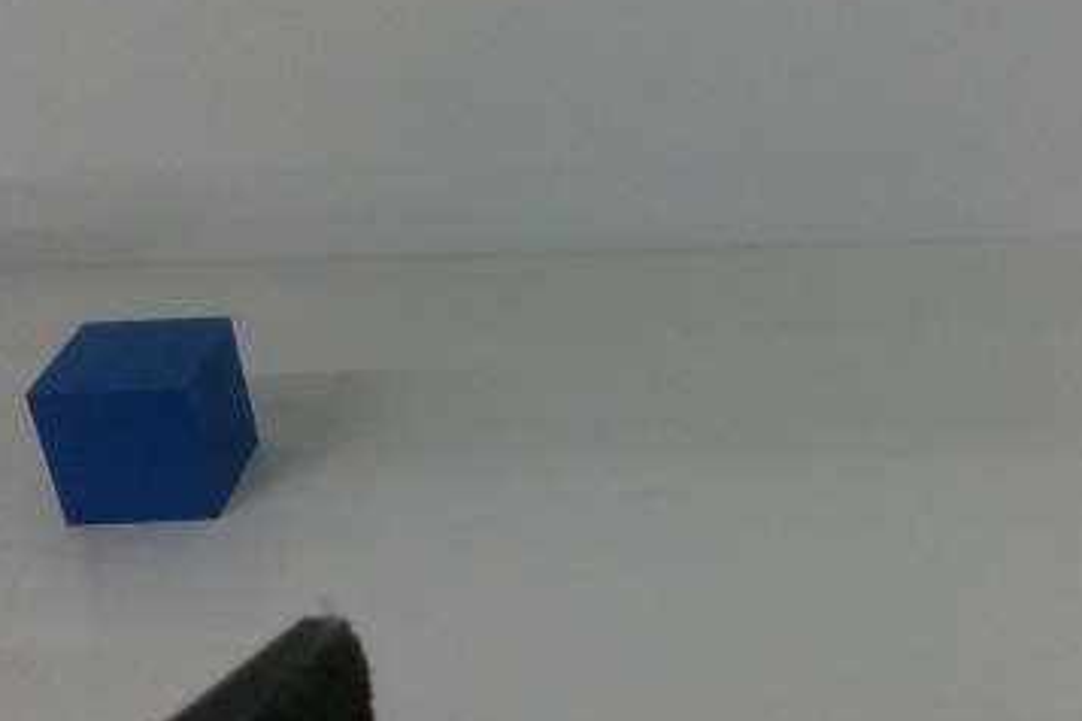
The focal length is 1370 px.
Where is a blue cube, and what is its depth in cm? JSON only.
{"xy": [143, 413], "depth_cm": 43.3}
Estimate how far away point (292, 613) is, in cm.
40.9
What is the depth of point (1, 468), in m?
0.489
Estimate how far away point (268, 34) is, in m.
0.598
